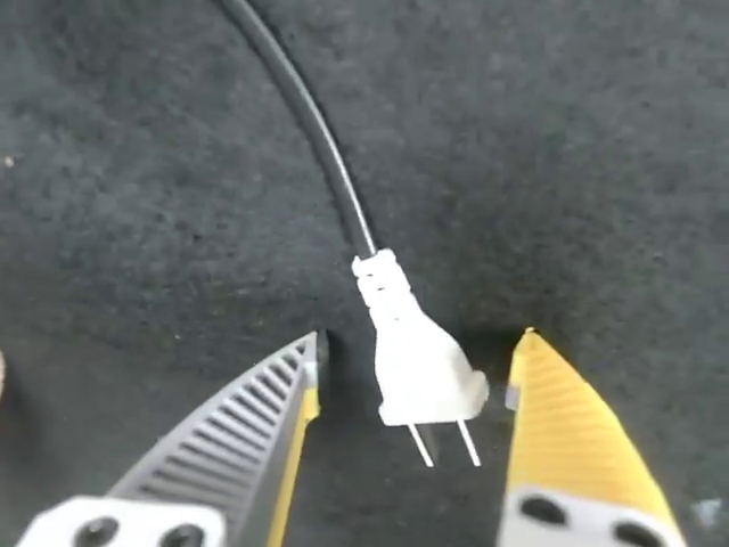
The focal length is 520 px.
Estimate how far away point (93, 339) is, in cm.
14.6
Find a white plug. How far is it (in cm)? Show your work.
Location: (428, 382)
Opposite edges: (374, 368), (463, 351)
Size in the image = sqrt((463 - 374)**2 + (368 - 351)**2) = 91 px
Physical size ~ 2.2 cm
Distance from the camera = focal length * physical size / size in the image = 520 * 2.2 / 91 = 12.6 cm
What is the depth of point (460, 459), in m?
0.135
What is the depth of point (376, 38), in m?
0.092
